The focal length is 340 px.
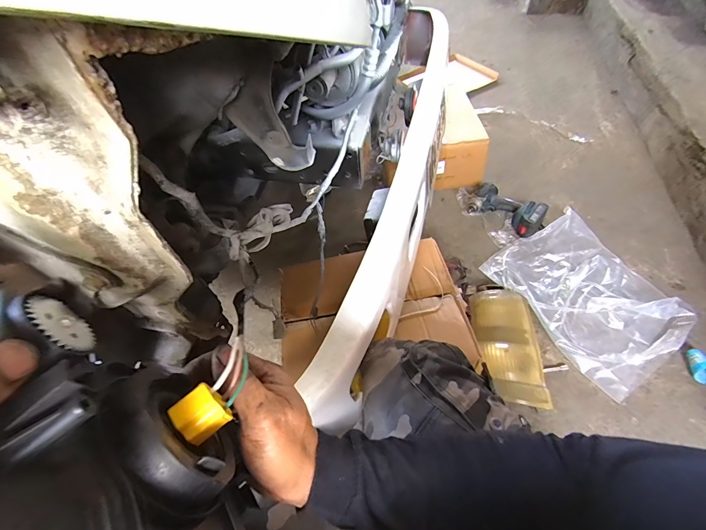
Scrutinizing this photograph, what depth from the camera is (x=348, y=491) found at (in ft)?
0.82

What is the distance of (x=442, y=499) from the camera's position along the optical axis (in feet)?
0.87

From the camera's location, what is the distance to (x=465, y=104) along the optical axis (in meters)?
1.26

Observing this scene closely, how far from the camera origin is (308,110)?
631 millimetres

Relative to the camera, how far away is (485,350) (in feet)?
2.79

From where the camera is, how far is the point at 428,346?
50.9 centimetres

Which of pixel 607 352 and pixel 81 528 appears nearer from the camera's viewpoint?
pixel 81 528

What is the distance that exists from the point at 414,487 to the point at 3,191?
0.33 meters

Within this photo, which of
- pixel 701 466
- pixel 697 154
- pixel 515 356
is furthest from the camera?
pixel 697 154

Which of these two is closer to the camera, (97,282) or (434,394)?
(97,282)

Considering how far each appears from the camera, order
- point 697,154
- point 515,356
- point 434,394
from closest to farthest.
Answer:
point 434,394 < point 515,356 < point 697,154

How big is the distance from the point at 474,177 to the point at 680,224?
2.092 ft

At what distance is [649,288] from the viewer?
0.95 meters

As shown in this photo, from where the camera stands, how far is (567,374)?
843mm

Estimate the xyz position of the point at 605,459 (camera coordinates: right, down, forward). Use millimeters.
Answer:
(200, 154, 269)

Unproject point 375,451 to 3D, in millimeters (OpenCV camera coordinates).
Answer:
(18, 149, 271)

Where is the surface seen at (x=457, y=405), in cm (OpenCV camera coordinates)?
(13.5, 18.1, 43.8)

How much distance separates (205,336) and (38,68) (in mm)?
290

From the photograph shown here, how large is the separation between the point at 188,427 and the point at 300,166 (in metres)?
0.42

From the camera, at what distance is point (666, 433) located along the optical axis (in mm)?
737

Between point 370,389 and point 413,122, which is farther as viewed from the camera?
point 413,122

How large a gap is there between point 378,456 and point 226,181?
0.73 metres

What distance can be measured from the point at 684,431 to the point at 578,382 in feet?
0.67
